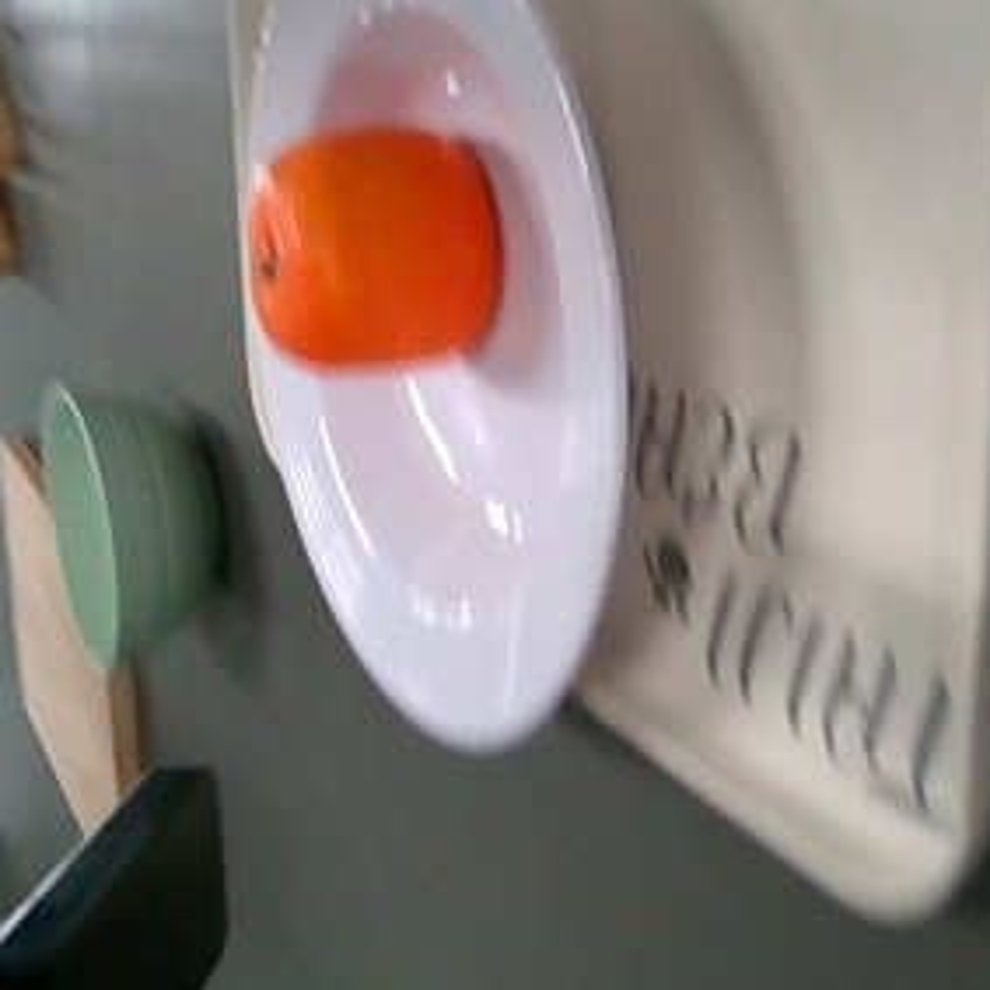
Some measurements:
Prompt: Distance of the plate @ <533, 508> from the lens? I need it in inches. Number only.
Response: 14.4

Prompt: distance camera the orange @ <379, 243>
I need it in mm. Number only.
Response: 342

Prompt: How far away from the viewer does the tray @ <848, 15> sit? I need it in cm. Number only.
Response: 25.1

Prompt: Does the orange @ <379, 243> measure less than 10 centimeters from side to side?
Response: yes

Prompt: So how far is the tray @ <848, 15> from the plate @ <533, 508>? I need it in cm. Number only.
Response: 17.1

